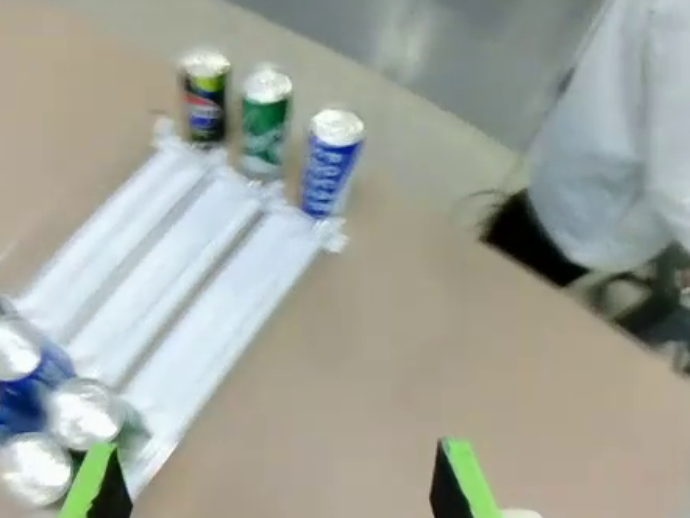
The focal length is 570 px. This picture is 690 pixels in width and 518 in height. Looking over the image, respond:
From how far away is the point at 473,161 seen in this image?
1.705 m

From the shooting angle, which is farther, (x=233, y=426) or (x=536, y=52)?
(x=536, y=52)

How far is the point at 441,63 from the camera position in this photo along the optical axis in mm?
1914

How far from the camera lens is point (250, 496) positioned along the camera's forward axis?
466mm

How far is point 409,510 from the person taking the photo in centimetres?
45.9

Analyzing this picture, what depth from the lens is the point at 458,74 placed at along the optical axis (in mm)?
1892

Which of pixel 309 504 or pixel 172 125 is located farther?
pixel 172 125

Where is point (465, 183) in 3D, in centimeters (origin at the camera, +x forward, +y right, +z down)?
(166.2, 36.2, -22.5)

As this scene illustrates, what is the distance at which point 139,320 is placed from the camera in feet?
1.674

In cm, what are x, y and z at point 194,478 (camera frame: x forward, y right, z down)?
(47.3, -13.2, 19.7)

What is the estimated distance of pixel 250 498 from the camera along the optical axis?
46.5 cm

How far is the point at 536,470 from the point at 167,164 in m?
0.473

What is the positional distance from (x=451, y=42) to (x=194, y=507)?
1885mm

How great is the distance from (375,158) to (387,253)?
3.862ft

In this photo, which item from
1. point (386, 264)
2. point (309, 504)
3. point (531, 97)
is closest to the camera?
point (309, 504)

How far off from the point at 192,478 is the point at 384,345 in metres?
0.215

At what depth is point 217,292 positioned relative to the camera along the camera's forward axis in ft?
1.791

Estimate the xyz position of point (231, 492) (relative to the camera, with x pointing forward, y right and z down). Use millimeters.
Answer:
(467, -97, 206)

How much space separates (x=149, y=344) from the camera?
509mm

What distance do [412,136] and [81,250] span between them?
1380 millimetres

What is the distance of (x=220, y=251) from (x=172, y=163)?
0.112 meters

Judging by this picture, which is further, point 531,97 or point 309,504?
point 531,97

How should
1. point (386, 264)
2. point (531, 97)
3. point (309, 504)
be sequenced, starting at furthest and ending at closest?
point (531, 97), point (386, 264), point (309, 504)
